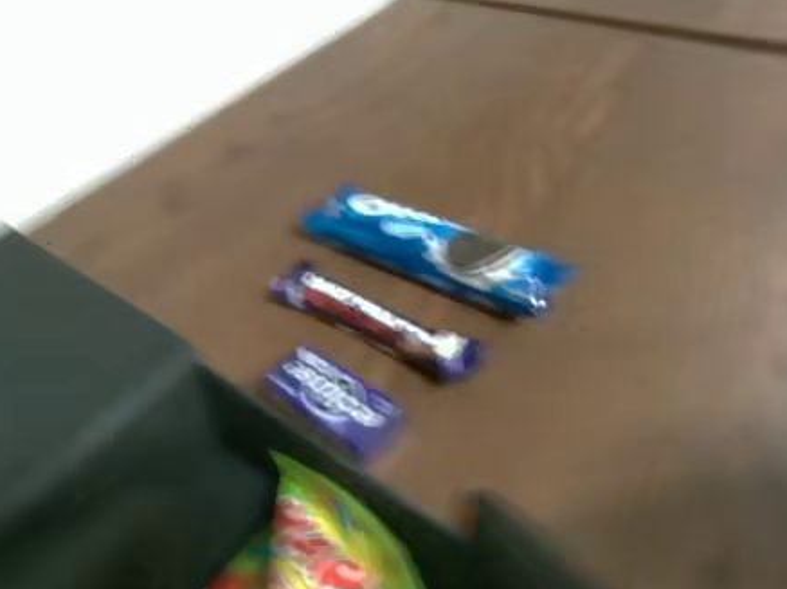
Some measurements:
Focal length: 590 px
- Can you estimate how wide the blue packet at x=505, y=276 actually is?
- 2 in
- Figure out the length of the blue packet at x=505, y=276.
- 7 in
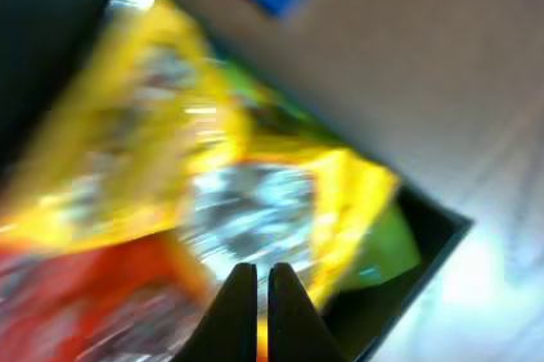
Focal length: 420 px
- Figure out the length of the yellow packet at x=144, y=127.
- 4 in
